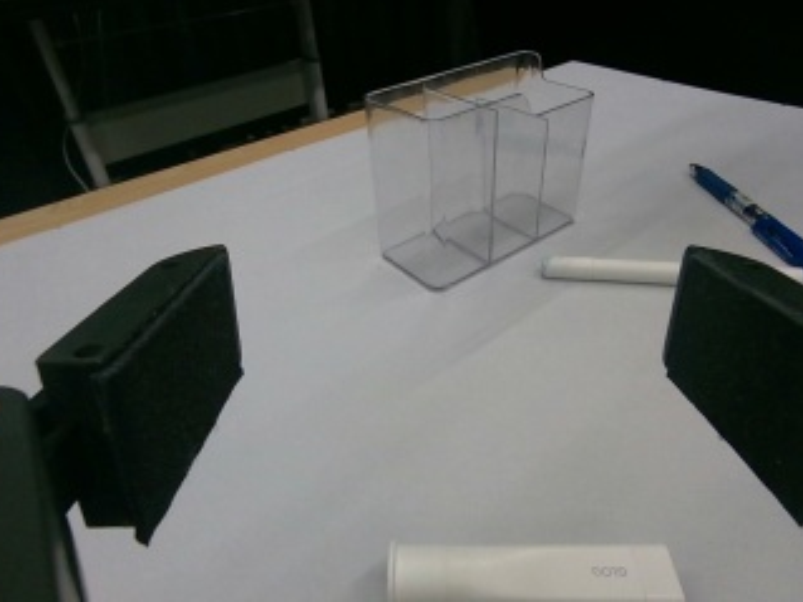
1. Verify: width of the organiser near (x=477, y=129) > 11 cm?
yes
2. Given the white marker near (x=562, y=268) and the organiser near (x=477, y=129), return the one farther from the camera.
the white marker
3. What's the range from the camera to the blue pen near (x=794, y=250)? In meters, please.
0.318 m
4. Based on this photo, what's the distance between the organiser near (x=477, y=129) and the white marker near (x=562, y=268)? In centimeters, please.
9.6 cm
